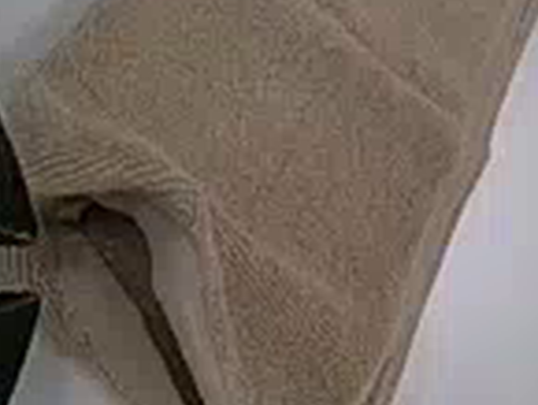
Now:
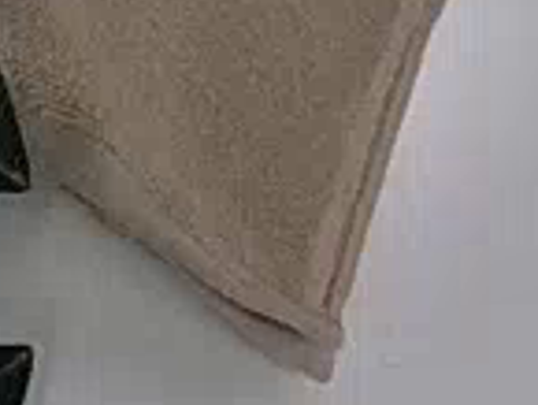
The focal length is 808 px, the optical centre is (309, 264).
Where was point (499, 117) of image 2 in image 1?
[532, 290]
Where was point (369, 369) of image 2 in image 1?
out of view
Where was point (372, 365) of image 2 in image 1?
out of view
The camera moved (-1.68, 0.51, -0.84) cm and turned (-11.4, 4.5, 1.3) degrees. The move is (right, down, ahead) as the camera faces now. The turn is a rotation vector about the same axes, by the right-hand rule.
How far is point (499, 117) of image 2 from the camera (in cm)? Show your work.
Match in image 1: (532, 290)
Lens distortion: small
Corrected for the turn = (532, 290) rotated by (11.4, -4.5, -1.3) degrees = (466, 125)
Shift in x = 466 - 499 = -33 px
Pixels from centre = 466 - 309 = 157 px
Depth = (focal length * move right - pixels from centre * move ahead) / shift = (808 * (-1.68) - 157 * (-0.84)) / (-33) = (-1357.44 - (-131.88)) / (-33) = -1225.56 / (-33) = 37.1 cm
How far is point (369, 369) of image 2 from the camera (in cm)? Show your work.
Match in image 1: out of view, so can't triangulate
Depth ≈ 30.6 cm
